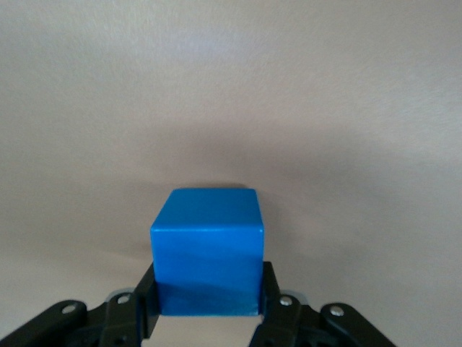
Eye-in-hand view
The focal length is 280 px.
Q: open gripper how much for the blue block at (207, 233)? A rough figure will do.
A: 49 millimetres
